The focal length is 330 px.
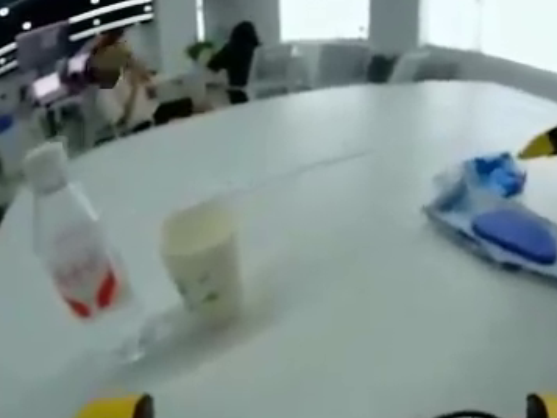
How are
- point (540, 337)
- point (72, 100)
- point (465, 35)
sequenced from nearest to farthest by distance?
1. point (540, 337)
2. point (465, 35)
3. point (72, 100)

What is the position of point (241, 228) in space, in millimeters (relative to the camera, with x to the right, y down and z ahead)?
(-44, 22, 389)

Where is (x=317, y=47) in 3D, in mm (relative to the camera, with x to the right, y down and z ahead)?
(245, -1238, 2307)

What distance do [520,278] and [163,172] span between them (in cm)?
58.1

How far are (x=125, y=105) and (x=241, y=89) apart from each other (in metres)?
0.982

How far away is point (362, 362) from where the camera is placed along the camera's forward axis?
0.213 meters

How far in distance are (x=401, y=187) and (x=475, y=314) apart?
0.782 ft

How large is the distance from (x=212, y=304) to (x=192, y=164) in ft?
1.325

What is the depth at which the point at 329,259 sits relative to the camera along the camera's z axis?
0.320 meters

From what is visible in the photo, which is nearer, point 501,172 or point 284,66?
point 501,172

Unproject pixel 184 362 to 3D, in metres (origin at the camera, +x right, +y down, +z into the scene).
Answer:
(-0.077, 0.115, 0.231)

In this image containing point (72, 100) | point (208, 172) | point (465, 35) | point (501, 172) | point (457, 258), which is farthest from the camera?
point (72, 100)

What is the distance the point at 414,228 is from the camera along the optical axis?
1.156 ft

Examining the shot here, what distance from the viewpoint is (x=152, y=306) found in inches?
11.41

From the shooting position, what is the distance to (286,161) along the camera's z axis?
557 millimetres

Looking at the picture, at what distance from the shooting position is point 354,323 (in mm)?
246

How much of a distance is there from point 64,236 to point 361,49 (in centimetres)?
264.5

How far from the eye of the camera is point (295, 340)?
0.784 ft

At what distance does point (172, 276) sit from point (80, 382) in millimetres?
131

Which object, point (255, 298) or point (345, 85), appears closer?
point (255, 298)

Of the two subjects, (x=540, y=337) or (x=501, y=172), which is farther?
(x=501, y=172)

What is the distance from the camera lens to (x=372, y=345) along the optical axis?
22.5cm

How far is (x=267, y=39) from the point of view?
14.710 feet
